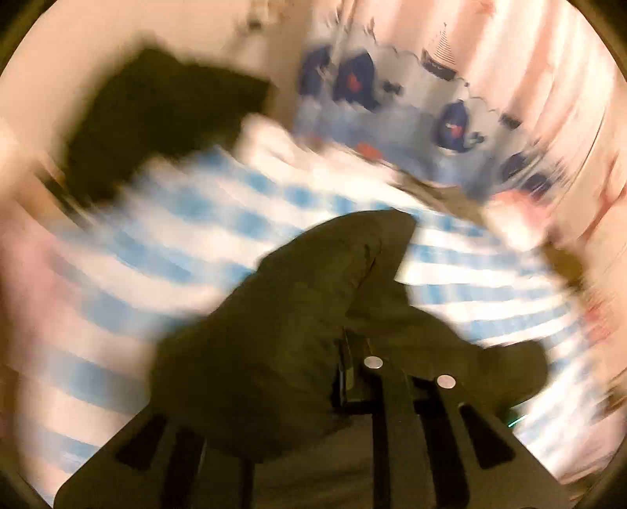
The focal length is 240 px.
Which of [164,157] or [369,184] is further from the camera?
[369,184]

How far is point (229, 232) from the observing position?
0.42 metres

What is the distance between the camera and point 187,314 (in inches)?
13.11

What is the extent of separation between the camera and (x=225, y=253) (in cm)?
40.9

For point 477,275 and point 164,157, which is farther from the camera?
point 477,275

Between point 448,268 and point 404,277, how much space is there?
157mm

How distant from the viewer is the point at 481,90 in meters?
0.56

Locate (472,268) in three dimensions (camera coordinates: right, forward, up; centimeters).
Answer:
(48.8, 61.1, -4.1)

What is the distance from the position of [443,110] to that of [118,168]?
977 millimetres

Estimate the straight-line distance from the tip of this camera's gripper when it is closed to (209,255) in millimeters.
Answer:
320

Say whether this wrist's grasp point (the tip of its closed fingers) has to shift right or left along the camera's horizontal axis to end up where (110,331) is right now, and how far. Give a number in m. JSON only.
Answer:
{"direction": "left", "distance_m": 0.258}

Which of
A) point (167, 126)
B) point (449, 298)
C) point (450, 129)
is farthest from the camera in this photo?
point (450, 129)

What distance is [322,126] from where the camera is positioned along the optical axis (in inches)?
28.33

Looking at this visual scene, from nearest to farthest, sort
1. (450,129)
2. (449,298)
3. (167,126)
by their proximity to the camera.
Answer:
(167,126), (449,298), (450,129)

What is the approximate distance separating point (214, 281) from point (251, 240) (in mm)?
107

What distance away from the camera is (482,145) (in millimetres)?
722

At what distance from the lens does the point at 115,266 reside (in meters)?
0.26

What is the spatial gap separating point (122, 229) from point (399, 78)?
0.87 m

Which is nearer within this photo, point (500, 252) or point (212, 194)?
point (212, 194)

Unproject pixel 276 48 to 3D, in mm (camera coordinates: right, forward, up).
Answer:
(-121, 615, 730)

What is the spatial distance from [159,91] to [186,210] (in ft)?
0.92

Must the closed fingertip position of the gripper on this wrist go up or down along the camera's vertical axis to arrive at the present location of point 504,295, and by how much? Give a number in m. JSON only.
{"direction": "down", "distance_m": 0.098}

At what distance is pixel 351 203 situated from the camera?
59.2 cm

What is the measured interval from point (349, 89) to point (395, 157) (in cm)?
32.2

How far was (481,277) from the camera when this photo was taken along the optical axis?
0.60 m

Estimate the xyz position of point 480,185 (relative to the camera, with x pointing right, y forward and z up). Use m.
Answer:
(0.768, 0.864, 0.315)

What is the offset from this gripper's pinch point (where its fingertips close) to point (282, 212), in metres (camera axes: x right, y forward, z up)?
(-0.059, 0.368, 0.123)
